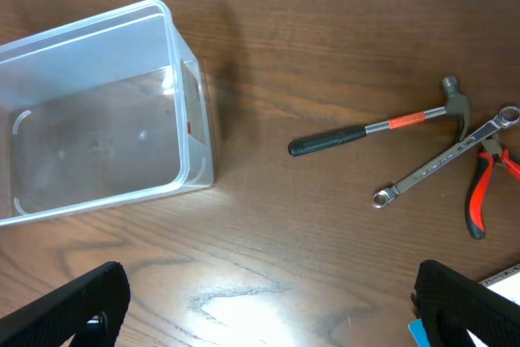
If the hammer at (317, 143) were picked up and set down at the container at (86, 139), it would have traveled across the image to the left.
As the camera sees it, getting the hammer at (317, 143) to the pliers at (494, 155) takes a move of 6 in right, 1 in down and 2 in back.
